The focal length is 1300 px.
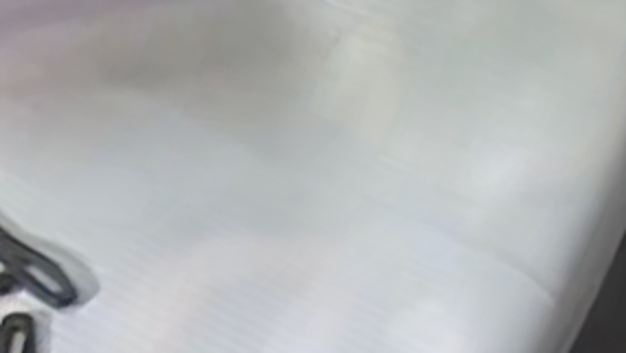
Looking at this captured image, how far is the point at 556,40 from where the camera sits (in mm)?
424

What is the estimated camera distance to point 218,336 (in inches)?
13.28

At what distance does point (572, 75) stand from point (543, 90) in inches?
0.58

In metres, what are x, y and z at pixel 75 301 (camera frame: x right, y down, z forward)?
(-0.061, 0.032, 0.340)

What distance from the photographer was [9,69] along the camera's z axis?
40.2 centimetres

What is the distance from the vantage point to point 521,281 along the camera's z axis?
35.0cm

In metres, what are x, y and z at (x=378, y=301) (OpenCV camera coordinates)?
(0.018, 0.033, 0.347)

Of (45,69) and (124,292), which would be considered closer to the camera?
(124,292)

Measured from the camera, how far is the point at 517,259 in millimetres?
354

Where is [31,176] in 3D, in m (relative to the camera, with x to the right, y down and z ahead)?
(-0.079, 0.000, 0.370)

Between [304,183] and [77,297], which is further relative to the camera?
[304,183]

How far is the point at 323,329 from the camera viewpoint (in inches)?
13.35

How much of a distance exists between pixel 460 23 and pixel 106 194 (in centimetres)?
13.1

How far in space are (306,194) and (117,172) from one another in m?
0.05

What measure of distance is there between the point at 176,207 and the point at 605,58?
15.4 centimetres

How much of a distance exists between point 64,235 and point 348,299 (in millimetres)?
79

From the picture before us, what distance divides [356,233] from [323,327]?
3.5 centimetres

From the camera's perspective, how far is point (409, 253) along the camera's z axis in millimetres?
357

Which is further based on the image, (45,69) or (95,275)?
(45,69)

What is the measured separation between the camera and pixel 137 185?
371 mm

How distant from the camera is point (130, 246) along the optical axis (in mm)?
355
